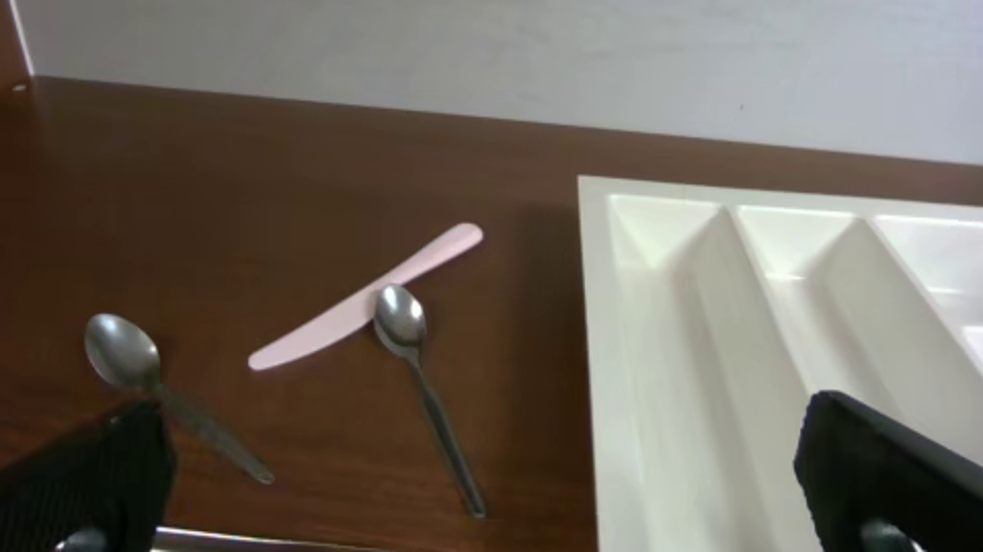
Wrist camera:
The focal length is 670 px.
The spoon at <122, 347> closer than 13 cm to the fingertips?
No
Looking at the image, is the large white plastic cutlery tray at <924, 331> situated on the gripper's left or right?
right
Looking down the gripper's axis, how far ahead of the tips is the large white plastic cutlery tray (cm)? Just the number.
19.5
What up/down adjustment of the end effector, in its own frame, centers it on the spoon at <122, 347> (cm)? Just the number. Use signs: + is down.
13.4
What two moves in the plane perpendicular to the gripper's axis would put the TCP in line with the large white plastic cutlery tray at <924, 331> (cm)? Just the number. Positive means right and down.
(21.5, 13.2)
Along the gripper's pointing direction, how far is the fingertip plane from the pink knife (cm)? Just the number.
22.9
